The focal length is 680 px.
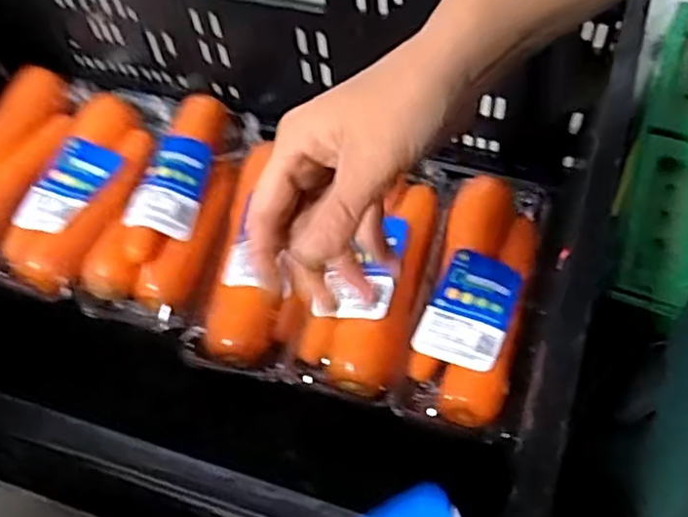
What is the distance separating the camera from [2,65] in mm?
727

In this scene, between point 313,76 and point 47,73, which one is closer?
point 313,76

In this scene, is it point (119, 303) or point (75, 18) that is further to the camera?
point (75, 18)

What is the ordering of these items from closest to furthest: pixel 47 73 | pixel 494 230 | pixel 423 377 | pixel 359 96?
pixel 359 96 < pixel 423 377 < pixel 494 230 < pixel 47 73

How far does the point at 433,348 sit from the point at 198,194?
0.816 feet

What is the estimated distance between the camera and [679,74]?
0.690m

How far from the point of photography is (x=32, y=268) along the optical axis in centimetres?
58.6

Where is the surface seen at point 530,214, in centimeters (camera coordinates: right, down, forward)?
(16.7, -3.9, 60.2)

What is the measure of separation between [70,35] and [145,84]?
0.082 metres

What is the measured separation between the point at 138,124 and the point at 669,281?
0.511m

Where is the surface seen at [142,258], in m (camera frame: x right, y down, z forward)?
(-0.163, 0.001, 0.558)

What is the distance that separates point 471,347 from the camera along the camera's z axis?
0.500 metres

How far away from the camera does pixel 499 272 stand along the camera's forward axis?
1.771ft

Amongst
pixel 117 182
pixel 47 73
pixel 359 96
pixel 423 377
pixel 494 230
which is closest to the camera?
pixel 359 96

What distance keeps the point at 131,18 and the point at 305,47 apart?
0.566ft

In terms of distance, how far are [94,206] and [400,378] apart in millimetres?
311

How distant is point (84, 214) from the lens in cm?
60.2

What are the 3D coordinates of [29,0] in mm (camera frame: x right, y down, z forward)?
(-301, -247, 673)

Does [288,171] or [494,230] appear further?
[494,230]

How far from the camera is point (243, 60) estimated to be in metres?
0.634

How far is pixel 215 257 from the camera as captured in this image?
600mm

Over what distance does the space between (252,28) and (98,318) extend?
0.922ft

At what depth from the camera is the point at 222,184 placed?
0.614m
